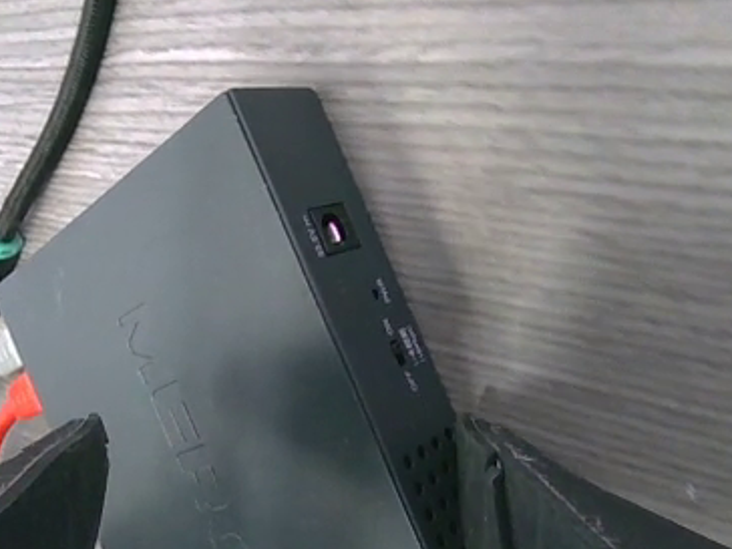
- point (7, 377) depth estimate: 25 centimetres.
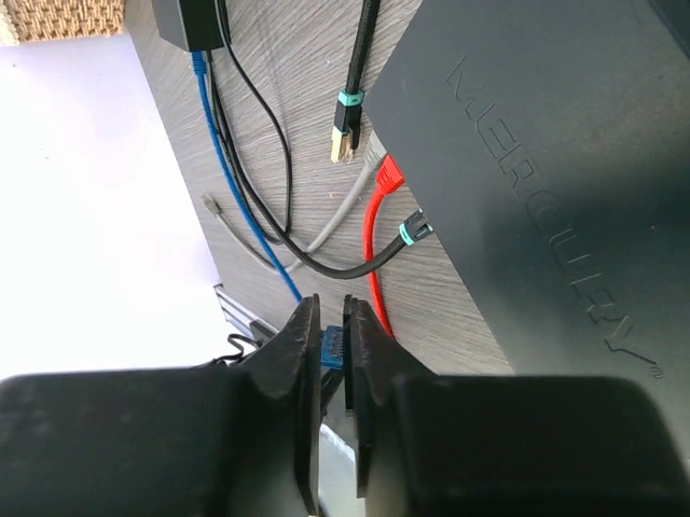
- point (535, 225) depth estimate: 13 centimetres.
